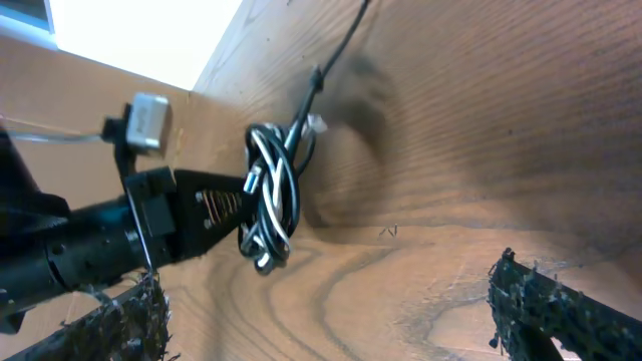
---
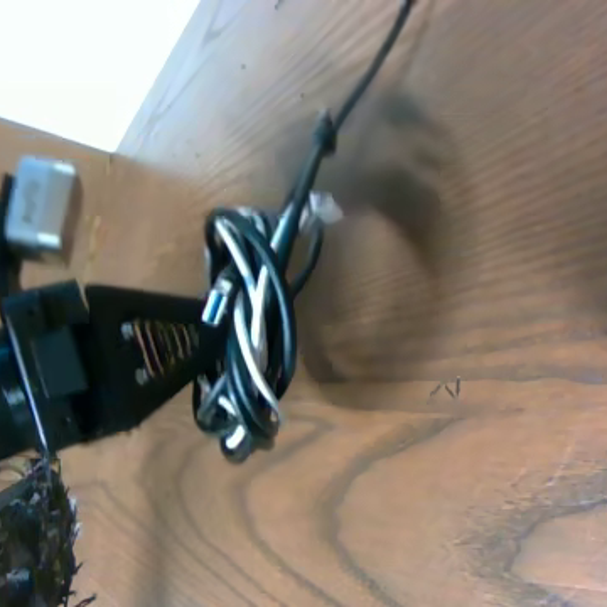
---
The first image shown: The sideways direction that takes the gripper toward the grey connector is left.
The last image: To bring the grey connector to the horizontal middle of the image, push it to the right.
